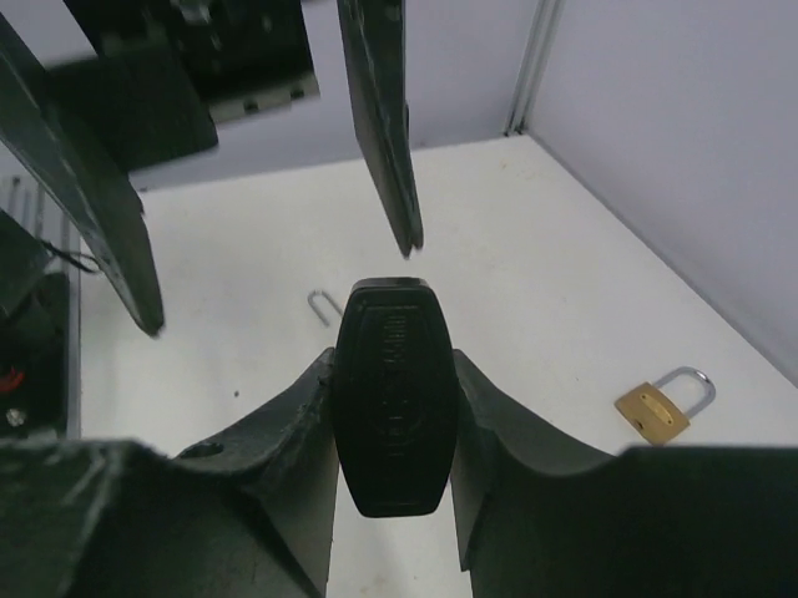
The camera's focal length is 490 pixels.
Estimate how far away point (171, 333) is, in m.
0.50
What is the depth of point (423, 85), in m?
0.80
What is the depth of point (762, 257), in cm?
56.4
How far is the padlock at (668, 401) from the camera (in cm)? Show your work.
Actual size ≈ 5.6 cm
Edges: (656, 383), (686, 427)
Size in the image = √((686 − 656)² + (427 − 383)²) = 53 px
Depth = focal length × actual size / size in the image = 490 × 5.6 / 53 = 51.8 cm
